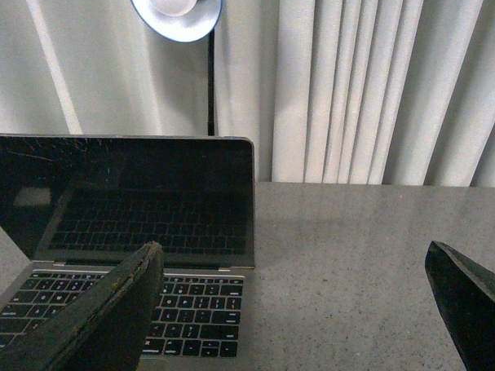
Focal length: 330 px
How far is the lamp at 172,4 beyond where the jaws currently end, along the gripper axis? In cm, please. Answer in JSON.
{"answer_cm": 33.2}
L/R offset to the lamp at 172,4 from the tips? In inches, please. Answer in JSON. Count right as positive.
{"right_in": -4.3}
